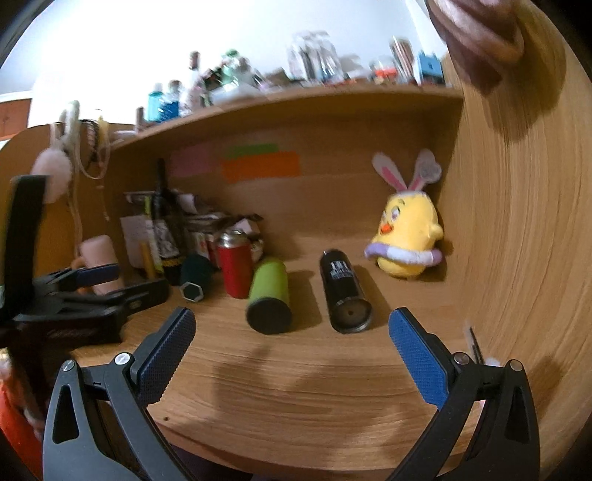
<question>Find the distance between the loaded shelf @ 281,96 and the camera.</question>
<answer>0.293 metres</answer>
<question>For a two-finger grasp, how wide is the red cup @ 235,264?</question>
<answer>0.064 metres</answer>
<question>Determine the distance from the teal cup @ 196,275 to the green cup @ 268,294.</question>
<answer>0.185 metres</answer>
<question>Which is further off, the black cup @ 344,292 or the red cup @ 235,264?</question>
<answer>the red cup</answer>
